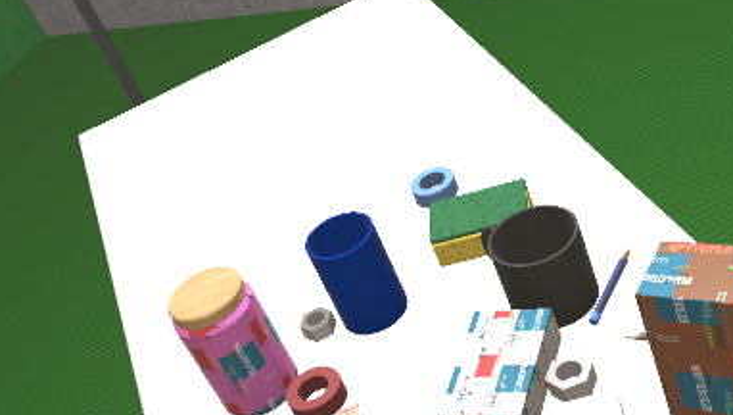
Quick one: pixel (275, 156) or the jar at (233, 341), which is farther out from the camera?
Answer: My answer is pixel (275, 156).
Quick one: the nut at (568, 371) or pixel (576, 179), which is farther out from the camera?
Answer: I think pixel (576, 179).
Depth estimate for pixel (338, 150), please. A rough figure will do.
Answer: Roughly 148 cm.
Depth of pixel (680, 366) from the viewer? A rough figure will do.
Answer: The depth is 86 cm.
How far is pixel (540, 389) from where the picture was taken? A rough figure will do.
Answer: Estimated at 99 cm.
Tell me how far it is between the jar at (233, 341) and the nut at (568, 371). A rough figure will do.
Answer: About 31 cm, straight-line.
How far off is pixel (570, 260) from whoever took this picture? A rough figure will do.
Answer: I'd estimate 104 cm.
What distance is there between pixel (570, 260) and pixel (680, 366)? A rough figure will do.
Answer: 20 cm or so.
